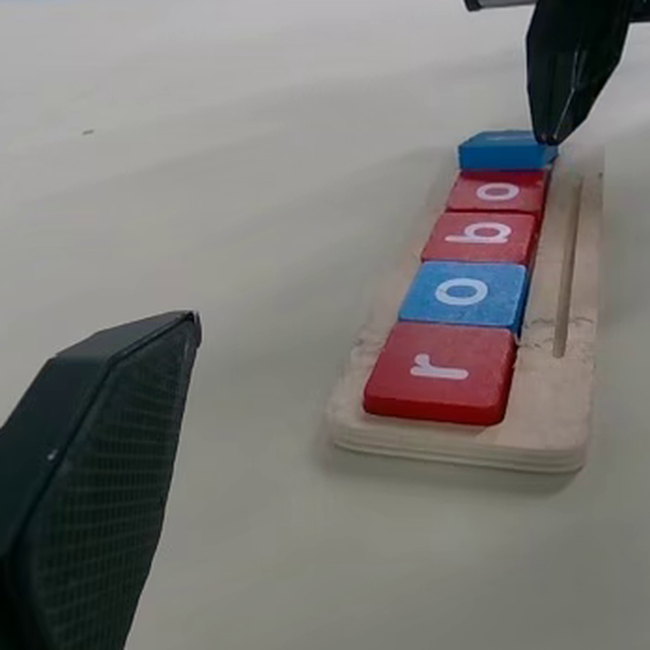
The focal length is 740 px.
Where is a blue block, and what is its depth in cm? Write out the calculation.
Location: (452, 292)
Endpoints: (410, 287), (525, 299)
Span in the image = sqrt((525 - 410)^2 + (299 - 287)^2) = 116 px
Physical span ≈ 3.1 cm
Distance = focal length * physical span / span in the image = 740 * 3.1 / 116 = 19.8 cm
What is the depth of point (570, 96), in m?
0.246
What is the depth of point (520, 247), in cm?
21.3
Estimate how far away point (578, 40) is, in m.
0.243
